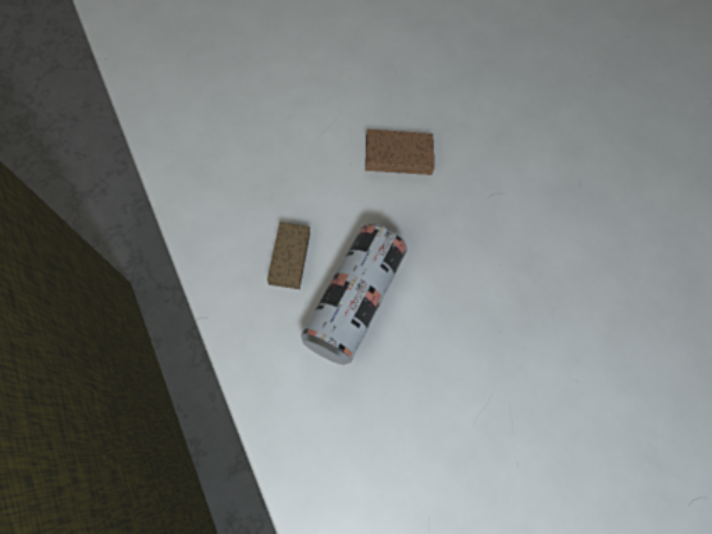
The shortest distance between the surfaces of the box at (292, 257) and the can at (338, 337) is 1.1 inches.
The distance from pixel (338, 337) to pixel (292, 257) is 4.1 inches.
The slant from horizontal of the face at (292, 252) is 0°.
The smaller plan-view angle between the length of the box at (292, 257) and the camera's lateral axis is 82°.
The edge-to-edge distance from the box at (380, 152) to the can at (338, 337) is 3.4 inches.
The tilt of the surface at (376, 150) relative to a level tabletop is 0°.
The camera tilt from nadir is 22°.
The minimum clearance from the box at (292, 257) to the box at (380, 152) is 4.0 inches.
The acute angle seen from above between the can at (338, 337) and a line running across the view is 63°.
